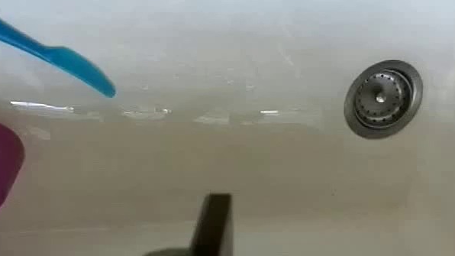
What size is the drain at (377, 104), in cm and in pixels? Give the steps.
True size ≈ 11.2 cm
Opposite edges: (352, 130), (414, 68)
Size in the image = √((414 − 352)² + (130 − 68)²) = 88 px
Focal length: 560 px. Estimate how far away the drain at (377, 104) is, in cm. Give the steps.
Depth = focal length × true size ÷ size in the image = 560 × 11.2 ÷ 88 = 71.3 cm
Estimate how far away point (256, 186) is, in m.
0.734
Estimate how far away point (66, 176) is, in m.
0.644
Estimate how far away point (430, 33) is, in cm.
69.7
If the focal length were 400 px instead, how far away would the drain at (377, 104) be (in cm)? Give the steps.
Depth = focal length × true size ÷ size in the image = 400 × 11.2 ÷ 88 = 50.9 cm
